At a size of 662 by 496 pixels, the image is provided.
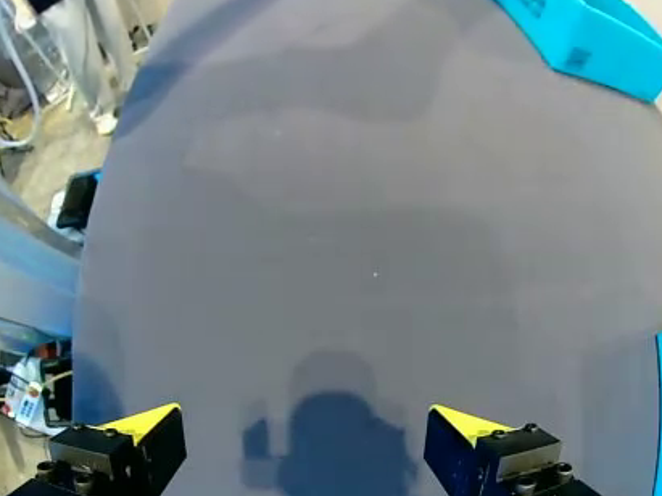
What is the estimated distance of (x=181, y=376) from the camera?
0.833 feet

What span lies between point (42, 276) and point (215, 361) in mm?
510

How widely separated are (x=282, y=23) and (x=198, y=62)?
5.56 inches

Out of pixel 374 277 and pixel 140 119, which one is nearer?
pixel 374 277

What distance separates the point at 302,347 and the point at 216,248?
0.119 m

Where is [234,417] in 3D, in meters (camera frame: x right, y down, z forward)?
(-0.077, 0.136, 0.241)

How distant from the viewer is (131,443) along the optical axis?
0.215ft

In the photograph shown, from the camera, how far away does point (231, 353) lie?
26.1 centimetres

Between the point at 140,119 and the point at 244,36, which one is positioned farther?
the point at 244,36

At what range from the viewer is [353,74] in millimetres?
380

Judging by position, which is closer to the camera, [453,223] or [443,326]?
[443,326]

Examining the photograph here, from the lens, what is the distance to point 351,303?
0.275 meters

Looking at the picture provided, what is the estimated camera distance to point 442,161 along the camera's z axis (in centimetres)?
32.6

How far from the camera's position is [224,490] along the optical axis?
21.6 centimetres

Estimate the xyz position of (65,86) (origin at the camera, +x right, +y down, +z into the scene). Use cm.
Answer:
(-180.1, -122.1, 163.1)

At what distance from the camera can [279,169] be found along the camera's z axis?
327mm

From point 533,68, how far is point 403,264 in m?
0.405

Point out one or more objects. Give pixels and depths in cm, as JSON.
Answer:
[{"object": "dark tabletop", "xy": [380, 213], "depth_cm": 30.5}]
